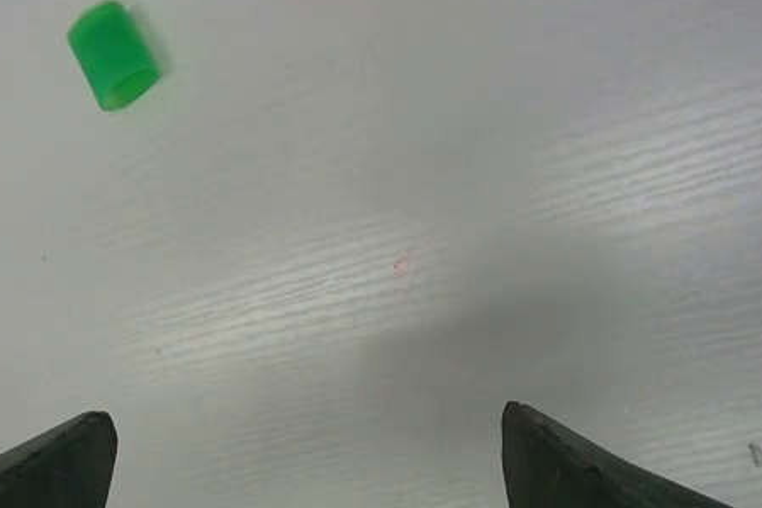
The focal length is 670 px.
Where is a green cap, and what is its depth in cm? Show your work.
Position in the image: (116, 60)
Endpoints: (90, 8), (135, 98)
Apparent size = sqrt((135 - 90)^2 + (98 - 8)^2) = 101 px
True size: about 3.5 cm
Depth = focal length * true size / apparent size = 670 * 3.5 / 101 = 23.2 cm
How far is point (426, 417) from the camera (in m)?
0.233
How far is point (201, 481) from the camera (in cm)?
26.6
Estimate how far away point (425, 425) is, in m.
0.234
